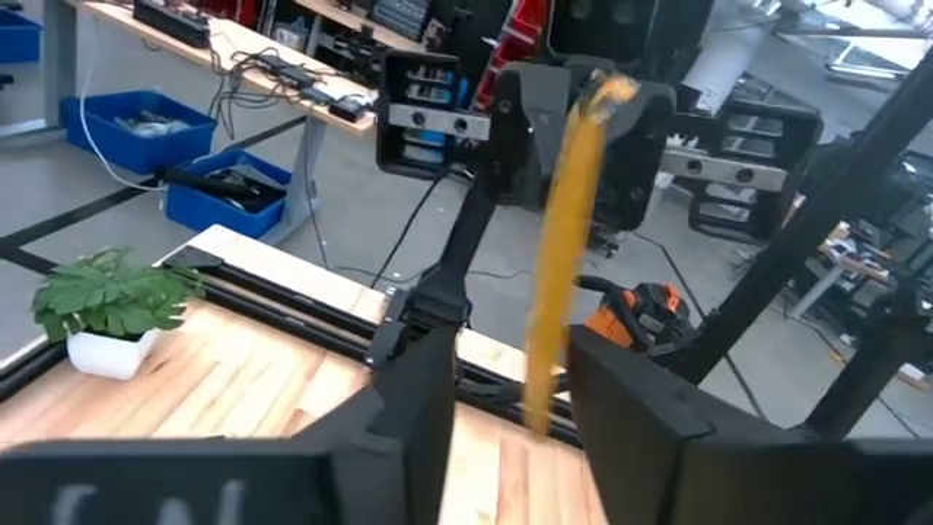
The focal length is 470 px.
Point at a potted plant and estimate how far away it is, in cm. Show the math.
Location: (105, 301)
Edge pixels: (75, 263), (155, 337)
Span in pixels = sqrt((155 - 75)^2 + (337 - 263)^2) = 109 px
Actual span: about 10.8 cm
Distance = focal length * actual span / span in pixels = 470 * 10.8 / 109 = 46.6 cm
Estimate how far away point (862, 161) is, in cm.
50.5
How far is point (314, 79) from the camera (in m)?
2.004
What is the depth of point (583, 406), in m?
0.091
